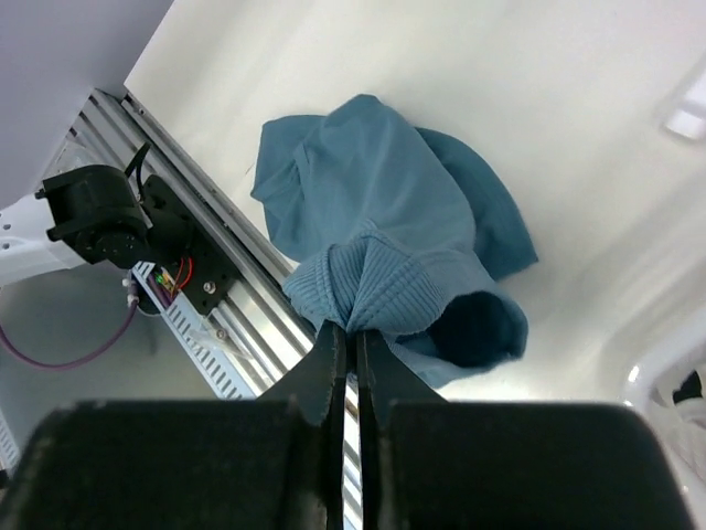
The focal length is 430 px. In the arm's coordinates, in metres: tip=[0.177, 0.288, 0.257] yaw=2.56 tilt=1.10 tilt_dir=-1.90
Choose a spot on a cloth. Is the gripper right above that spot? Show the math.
Cloth: at (393, 181)
Going straight down, the gripper lands at: (352, 326)
Gap right in the image ≈ -0.054 m, ignoring height (the point only appears right of the landing spot because of the viewpoint)
Gap up in the image ≈ 0.125 m
Image right, in the arm's axes = (cos(yaw), sin(yaw)) = (cos(2.56), sin(2.56)) = (-0.836, 0.549)
Image up, in the arm's axes = (-sin(yaw), cos(yaw)) = (-0.549, -0.836)
Move = gap right × image right + gap up × image up = -0.054 × (-0.836, 0.549) + 0.125 × (-0.549, -0.836) = (-0.023, -0.134) m
New position = tip + move = (0.177, 0.288) + (-0.023, -0.134) = (0.154, 0.154) m
Length of the move = √((-0.023)² + (-0.134)²) = 0.136 m
Lined up (within 0.02 m)? 0.136 ≥ 0.02, so no
